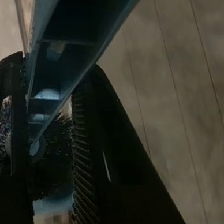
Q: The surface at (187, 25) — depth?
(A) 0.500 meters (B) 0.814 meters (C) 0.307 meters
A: (B)
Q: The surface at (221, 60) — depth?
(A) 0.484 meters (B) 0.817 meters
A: (B)
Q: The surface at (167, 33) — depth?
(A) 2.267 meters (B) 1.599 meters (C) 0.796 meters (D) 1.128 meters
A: (C)
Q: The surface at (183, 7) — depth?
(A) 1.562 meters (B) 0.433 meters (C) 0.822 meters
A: (C)
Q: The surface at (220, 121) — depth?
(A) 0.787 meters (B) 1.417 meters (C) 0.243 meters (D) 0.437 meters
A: (A)
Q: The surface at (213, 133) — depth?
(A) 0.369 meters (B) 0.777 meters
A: (B)
